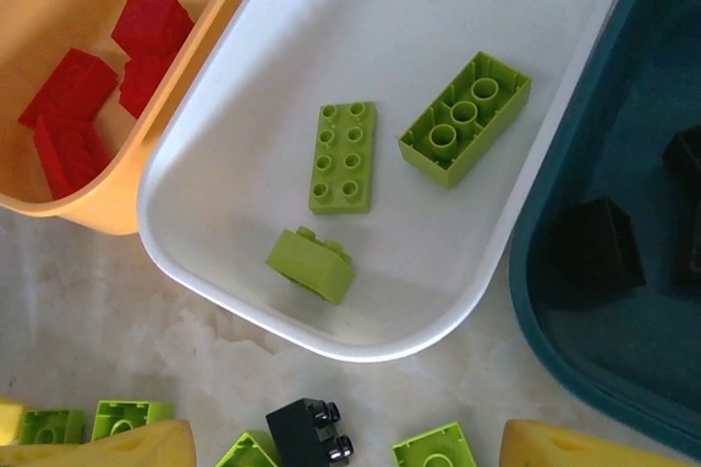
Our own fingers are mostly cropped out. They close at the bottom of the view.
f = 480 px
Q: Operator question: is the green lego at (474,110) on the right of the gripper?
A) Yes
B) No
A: A)
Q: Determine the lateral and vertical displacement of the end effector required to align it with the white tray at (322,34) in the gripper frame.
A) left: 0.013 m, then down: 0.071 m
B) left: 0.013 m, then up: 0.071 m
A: B)
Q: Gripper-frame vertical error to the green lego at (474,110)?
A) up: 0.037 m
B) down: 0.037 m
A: A)
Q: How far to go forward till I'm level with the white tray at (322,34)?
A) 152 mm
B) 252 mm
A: B)
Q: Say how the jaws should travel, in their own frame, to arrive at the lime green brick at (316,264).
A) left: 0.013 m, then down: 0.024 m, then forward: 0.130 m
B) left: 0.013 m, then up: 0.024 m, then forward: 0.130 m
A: A)
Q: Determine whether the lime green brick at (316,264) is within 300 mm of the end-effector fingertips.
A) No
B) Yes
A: B)
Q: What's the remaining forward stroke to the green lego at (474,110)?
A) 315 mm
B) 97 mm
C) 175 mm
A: C)
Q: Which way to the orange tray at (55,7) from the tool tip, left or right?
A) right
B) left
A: B)
